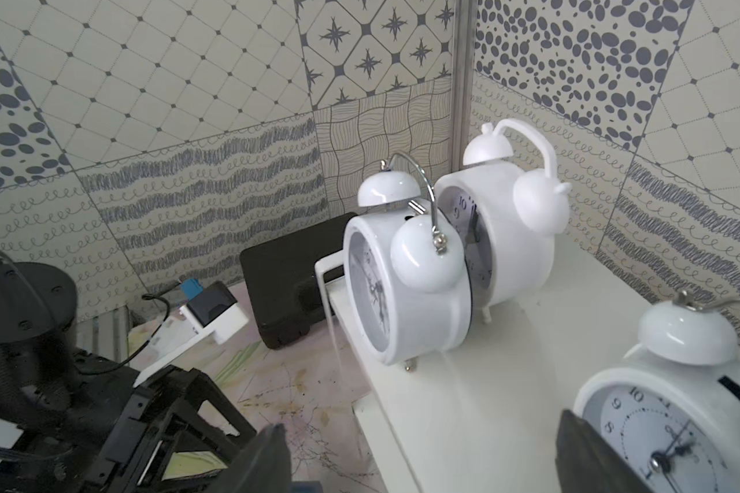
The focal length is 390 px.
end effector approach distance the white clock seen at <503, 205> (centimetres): 13.9
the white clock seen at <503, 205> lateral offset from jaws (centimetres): right by 4.6
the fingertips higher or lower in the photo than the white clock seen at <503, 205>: lower
